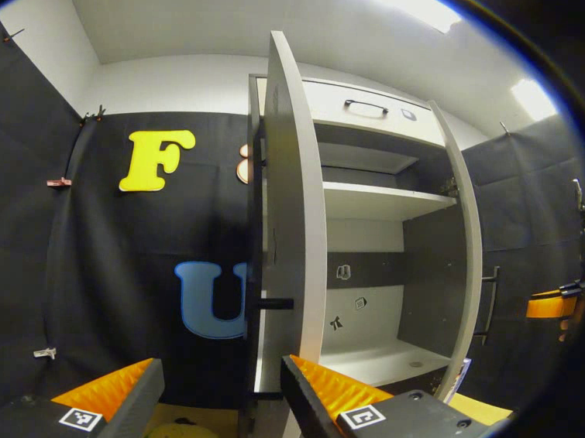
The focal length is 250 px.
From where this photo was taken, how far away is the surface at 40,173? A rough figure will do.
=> That's 0.49 metres.
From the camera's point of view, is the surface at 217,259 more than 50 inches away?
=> no
